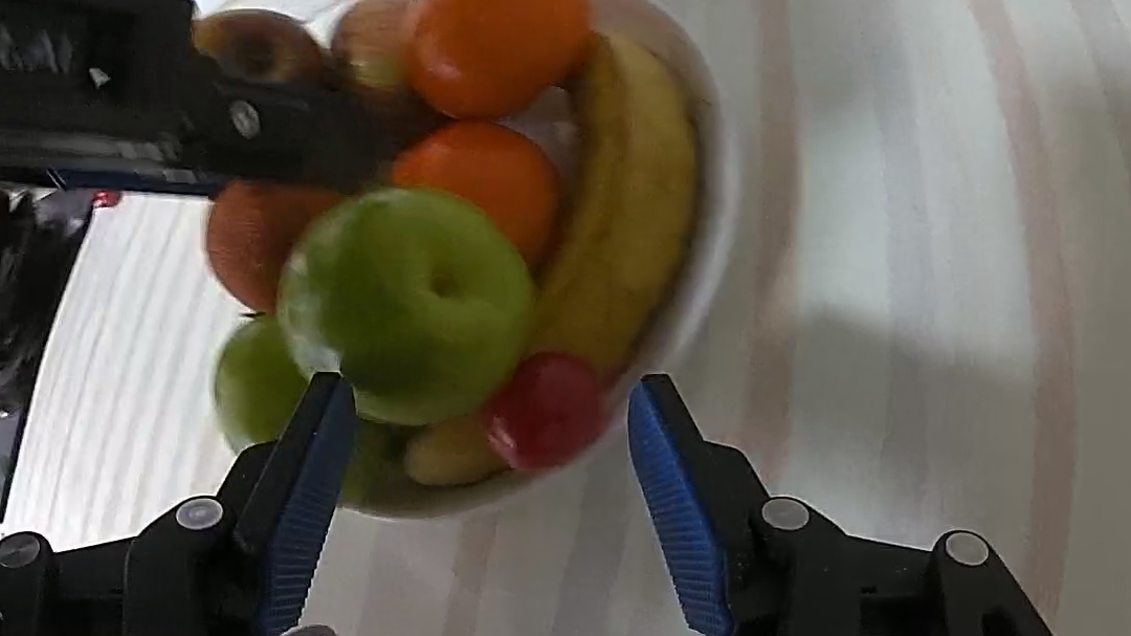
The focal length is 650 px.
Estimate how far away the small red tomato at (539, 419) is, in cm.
14.8
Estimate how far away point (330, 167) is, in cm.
12.3
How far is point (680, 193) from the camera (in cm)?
17.0
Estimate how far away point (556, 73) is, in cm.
18.9
